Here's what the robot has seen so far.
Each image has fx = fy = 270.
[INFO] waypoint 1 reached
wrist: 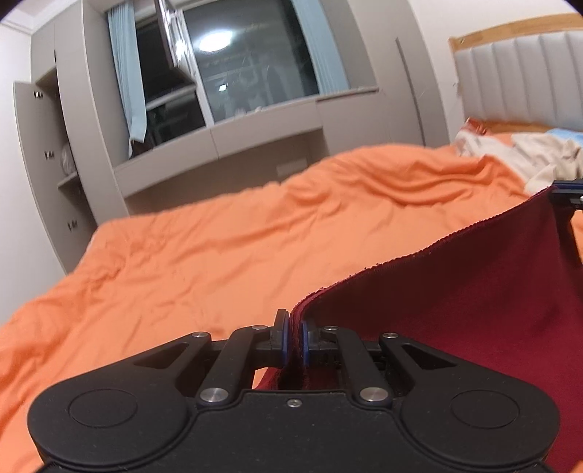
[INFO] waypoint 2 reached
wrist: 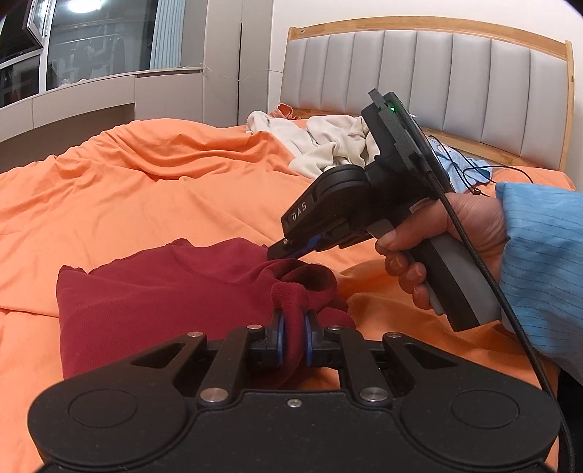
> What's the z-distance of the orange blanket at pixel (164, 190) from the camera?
About 0.53 m
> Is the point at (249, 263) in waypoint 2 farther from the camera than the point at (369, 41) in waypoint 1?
No
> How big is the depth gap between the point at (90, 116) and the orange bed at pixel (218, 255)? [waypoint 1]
About 0.49 m
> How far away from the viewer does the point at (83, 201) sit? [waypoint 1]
About 1.61 m
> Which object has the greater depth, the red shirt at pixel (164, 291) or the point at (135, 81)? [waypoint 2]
The point at (135, 81)
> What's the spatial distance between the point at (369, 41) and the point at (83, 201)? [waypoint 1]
About 2.36 m
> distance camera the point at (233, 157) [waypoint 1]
About 1.63 m
